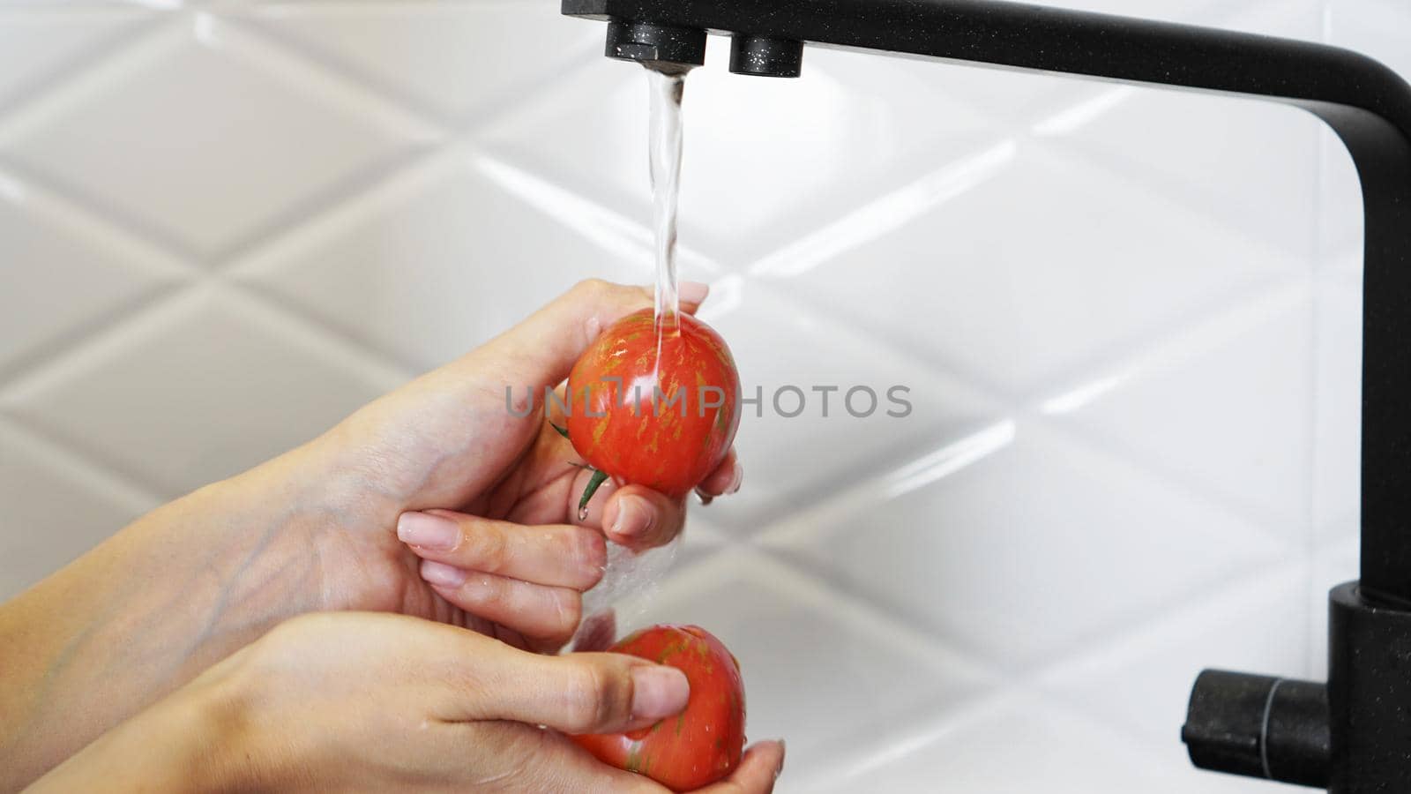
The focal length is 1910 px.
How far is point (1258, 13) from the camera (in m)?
0.581
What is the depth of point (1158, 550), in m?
0.605
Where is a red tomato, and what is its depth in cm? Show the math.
Location: (655, 403)
Endpoints: (586, 498), (698, 319)
Span in the image = √((698 - 586)² + (498 - 319)²) = 211 px
True span ≈ 5.6 cm
Distance from the camera = focal length × true span / span in the image = 1910 × 5.6 / 211 = 50.7 cm
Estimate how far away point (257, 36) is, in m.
0.624
